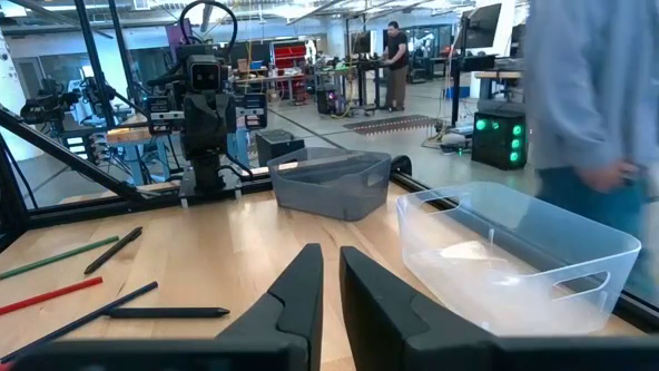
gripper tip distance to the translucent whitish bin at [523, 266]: 39 centimetres
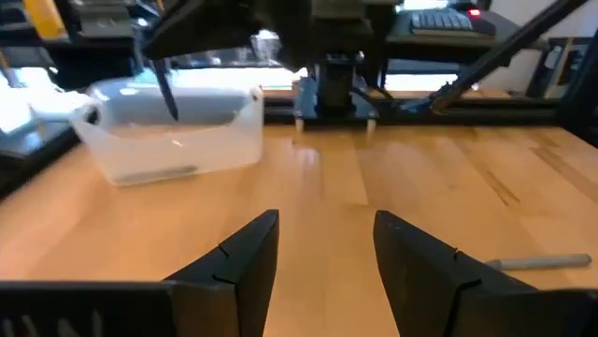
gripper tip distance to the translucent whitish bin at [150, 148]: 27 centimetres
